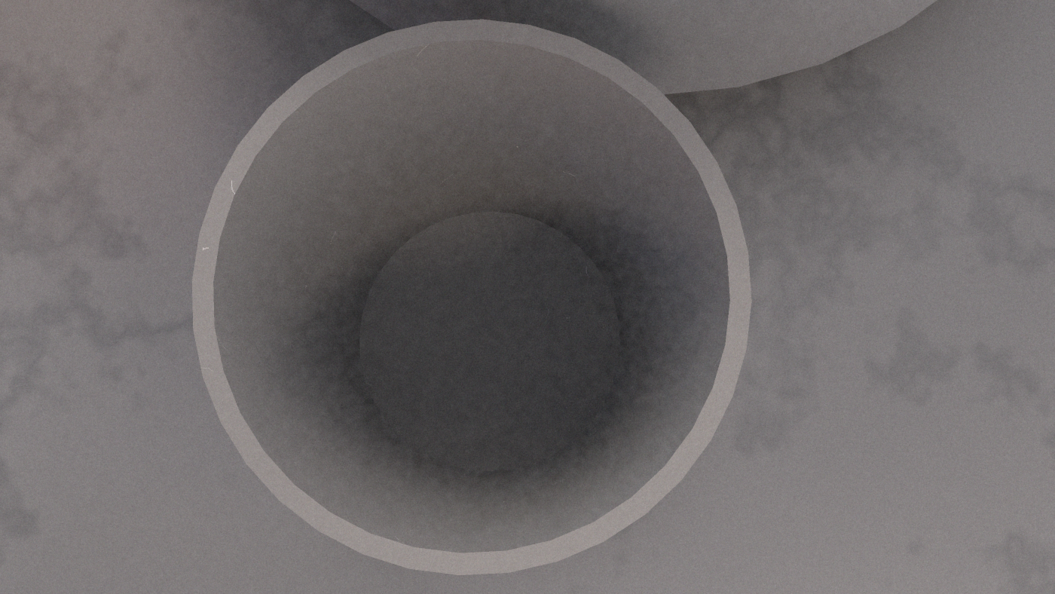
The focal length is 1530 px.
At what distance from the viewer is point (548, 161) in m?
0.258

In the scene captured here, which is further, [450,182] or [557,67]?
[450,182]

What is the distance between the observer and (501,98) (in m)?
0.237

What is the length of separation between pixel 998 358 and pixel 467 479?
0.103m

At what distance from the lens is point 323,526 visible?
0.687ft

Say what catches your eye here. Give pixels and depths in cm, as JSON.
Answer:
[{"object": "cup", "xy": [471, 297], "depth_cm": 28.6}]

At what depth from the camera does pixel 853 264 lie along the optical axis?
29.0 centimetres

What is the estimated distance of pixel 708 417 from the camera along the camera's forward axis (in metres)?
0.211

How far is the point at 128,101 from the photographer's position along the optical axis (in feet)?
0.971

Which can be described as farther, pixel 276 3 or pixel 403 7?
pixel 276 3

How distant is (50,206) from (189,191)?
0.027 m

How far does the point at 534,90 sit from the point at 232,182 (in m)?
0.048

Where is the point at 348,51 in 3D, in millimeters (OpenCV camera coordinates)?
(-26, -35, 218)

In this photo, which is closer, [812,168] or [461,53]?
[461,53]

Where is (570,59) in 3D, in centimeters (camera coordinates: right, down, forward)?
(0.6, -3.4, 21.7)

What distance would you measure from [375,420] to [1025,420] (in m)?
0.121

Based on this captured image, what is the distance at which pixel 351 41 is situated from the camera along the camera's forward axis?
297 millimetres

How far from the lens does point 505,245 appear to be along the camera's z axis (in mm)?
288
